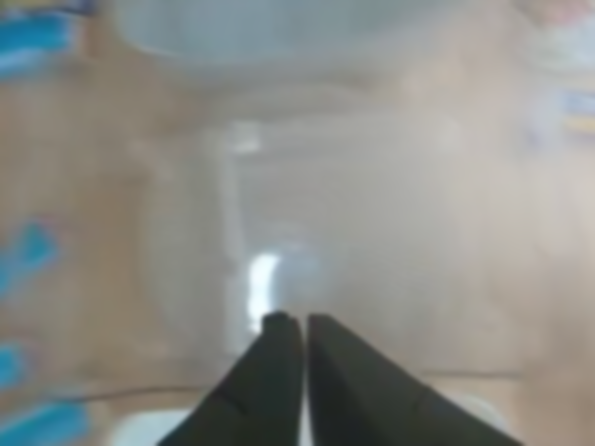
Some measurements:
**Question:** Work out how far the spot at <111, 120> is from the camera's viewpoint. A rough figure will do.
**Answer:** ~40 centimetres.

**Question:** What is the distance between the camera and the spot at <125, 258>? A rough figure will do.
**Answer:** ~38 centimetres.

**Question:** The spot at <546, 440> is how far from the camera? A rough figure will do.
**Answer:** ~35 centimetres.

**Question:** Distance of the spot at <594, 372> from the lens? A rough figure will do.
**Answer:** ~35 centimetres.

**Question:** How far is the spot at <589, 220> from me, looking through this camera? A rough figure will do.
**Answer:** ~36 centimetres.

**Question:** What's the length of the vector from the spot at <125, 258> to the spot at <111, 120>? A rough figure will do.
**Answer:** ~10 centimetres.

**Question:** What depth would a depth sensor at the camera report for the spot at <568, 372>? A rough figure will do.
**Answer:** ~35 centimetres.

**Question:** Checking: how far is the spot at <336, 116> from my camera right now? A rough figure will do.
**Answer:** ~38 centimetres.

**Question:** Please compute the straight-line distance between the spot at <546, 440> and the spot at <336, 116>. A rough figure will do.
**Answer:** ~23 centimetres.

